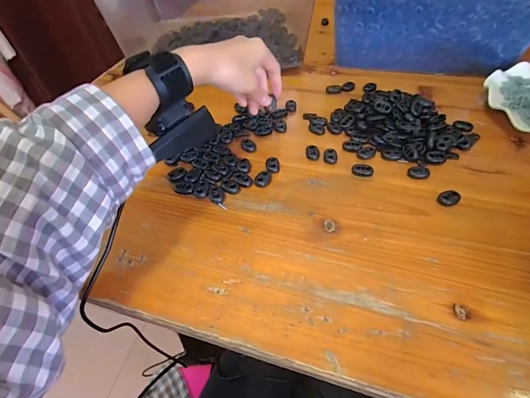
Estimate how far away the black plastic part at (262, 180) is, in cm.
32.7
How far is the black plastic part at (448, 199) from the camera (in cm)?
29.7
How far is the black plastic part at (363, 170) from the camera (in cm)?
32.8
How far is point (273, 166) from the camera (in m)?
0.337
